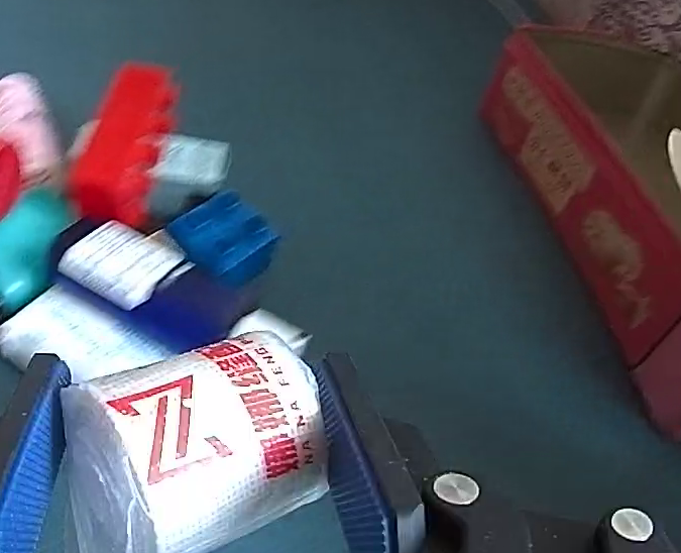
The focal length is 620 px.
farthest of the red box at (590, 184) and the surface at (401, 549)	The red box at (590, 184)
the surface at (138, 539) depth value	0.086 m
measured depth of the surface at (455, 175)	0.334 m
